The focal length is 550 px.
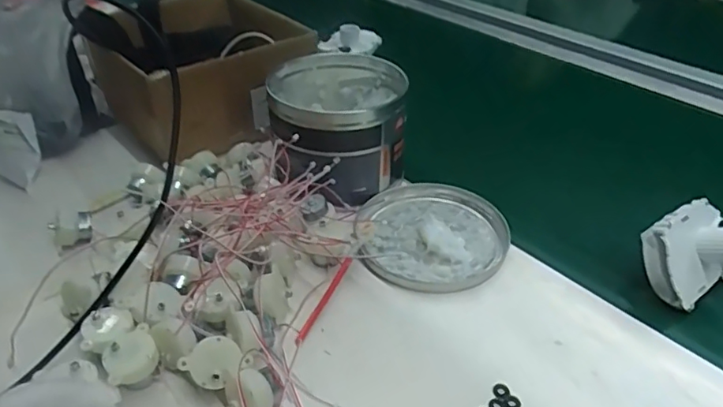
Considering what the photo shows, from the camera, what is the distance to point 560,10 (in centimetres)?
155.3

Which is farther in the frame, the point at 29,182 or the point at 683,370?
the point at 29,182

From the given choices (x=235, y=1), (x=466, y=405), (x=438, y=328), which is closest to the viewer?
(x=466, y=405)

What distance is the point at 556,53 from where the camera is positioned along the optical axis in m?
0.84

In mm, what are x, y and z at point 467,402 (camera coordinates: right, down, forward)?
(67, 126, 350)

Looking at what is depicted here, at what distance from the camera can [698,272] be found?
1.387 feet

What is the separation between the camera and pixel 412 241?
477mm

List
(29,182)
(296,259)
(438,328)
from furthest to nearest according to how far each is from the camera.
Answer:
(29,182) → (296,259) → (438,328)

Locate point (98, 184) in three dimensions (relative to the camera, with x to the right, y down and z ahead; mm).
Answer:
(-243, -17, 511)

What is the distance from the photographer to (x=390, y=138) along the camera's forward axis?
489mm

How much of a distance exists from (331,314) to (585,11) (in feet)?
4.80

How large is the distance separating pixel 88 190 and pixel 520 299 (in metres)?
0.39

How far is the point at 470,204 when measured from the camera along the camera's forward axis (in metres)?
0.52

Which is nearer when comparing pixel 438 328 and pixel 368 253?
pixel 438 328

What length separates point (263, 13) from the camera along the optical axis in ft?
1.95

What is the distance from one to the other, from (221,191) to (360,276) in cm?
13.3

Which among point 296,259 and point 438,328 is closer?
point 438,328

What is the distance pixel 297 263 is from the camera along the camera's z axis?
1.461ft

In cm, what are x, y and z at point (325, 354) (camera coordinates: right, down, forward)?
(-2.5, 10.4, 38.1)

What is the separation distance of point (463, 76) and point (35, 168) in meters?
1.10

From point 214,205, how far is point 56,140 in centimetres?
22.5

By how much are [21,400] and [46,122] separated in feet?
1.29

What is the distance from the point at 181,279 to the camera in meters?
0.40
